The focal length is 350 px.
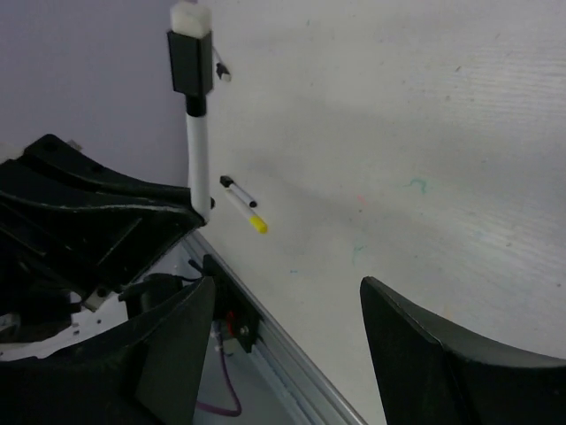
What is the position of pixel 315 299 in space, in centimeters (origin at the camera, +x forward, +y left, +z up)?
(37.8, -2.7, -8.8)

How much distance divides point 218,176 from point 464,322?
1.444 ft

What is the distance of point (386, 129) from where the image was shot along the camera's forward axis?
0.927 ft

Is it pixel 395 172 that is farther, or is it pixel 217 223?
pixel 217 223

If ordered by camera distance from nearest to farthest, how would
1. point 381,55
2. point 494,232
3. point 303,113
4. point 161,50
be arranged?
point 494,232, point 381,55, point 303,113, point 161,50

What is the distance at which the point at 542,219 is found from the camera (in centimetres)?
19.4

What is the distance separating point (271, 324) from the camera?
0.460 m

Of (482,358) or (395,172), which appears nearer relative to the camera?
(482,358)

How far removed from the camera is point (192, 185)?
7.02 inches

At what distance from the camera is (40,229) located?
197mm

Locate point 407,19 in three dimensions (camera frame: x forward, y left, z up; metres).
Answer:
(0.258, -0.088, 0.148)

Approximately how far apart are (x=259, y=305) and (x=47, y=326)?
0.255 m

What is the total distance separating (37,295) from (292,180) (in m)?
0.260

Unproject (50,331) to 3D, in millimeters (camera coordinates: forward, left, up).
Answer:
(301, 210, -99)

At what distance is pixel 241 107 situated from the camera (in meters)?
0.495

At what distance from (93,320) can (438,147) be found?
45.5 centimetres

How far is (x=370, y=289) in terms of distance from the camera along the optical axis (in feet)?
0.418

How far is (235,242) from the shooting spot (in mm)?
541

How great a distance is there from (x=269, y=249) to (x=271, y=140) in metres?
0.139

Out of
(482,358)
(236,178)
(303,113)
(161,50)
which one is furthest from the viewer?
(161,50)

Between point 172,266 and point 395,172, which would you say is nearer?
point 395,172

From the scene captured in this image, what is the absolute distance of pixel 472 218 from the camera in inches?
8.94

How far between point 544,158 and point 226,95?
44.6cm
